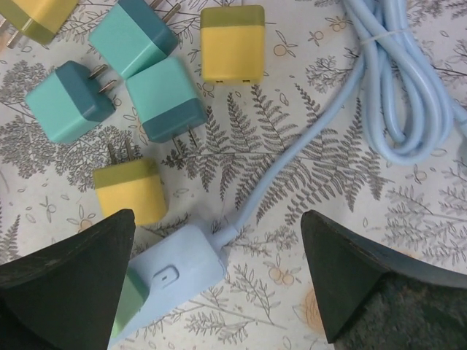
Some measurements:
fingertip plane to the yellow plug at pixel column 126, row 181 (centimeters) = 5
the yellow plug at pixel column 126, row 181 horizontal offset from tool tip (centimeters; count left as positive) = 6
